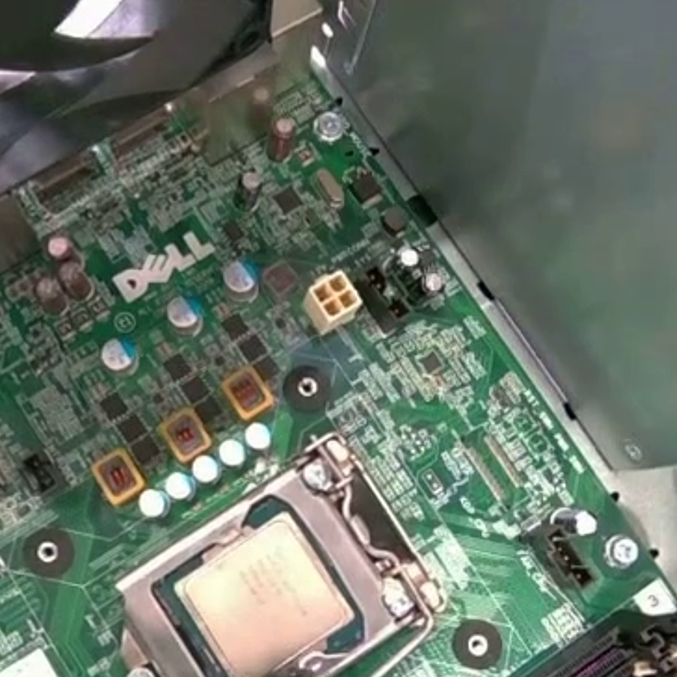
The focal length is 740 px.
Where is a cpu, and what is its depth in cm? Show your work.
Location: (261, 596)
Opposite edges: (205, 635), (321, 561)
Apparent size = sqrt((321 - 205)^2 + (635 - 561)^2) = 138 px
True size ≈ 3.2 cm
Distance = focal length * true size / apparent size = 740 * 3.2 / 138 = 17.2 cm
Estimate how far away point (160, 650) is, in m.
0.173
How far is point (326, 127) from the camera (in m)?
0.196
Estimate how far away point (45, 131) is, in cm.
13.7
